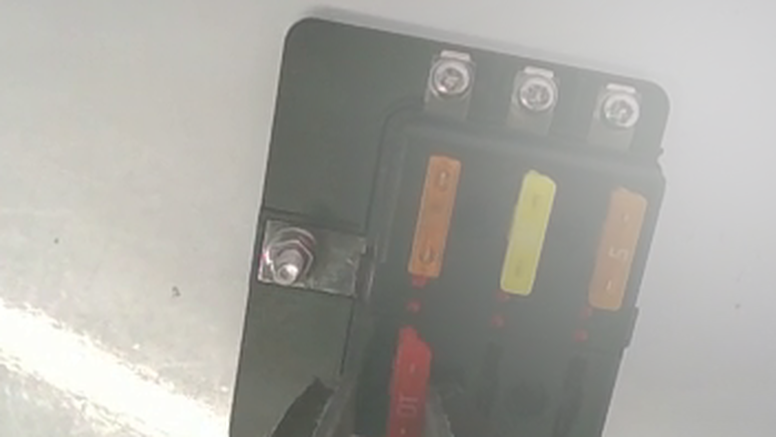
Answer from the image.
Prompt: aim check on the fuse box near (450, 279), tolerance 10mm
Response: No.

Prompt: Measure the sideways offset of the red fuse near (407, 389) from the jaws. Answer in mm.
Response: Right: 7mm.

